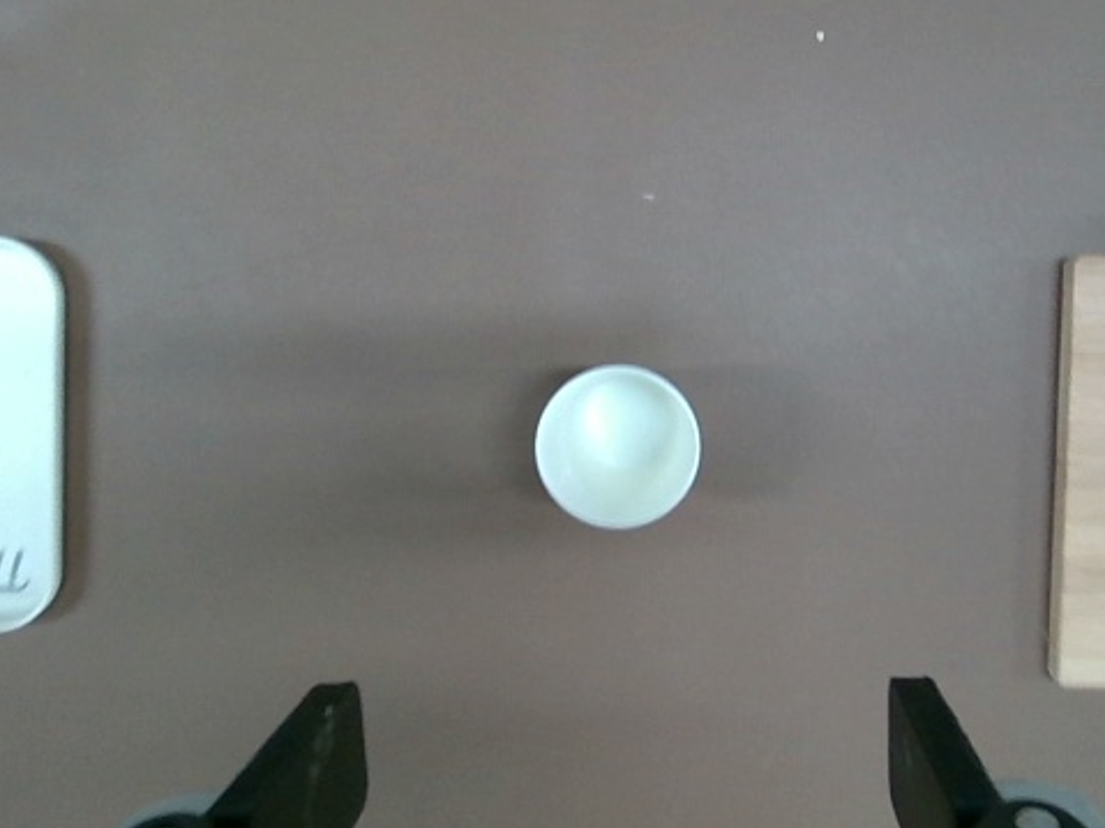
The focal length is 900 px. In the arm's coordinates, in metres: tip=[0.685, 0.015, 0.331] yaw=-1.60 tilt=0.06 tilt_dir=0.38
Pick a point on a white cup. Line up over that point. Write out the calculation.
White cup: pixel (619, 432)
Spot straight below the gripper: (671, 457)
Offset right in the picture ≈ -0.027 m
Offset up in the picture ≈ 0.010 m
Picture right, in the arm's axes = (cos(yaw), sin(yaw)) = (cos(-1.60), sin(-1.60)) = (-0.029, -1.000)
Picture up, in the arm's axes = (-sin(yaw), cos(yaw)) = (1.000, -0.029)
Move = offset right · picture right + offset up · picture up = -0.027 · (-0.029, -1.000) + 0.010 · (1.000, -0.029) = (0.011, 0.027) m
New position = tip + move = (0.685, 0.015) + (0.011, 0.027) = (0.696, 0.042) m
Distance to move = √(0.011² + 0.027²) = 0.029 m
Already lined up (within 0.02 m)? 0.029 ≥ 0.02, so no
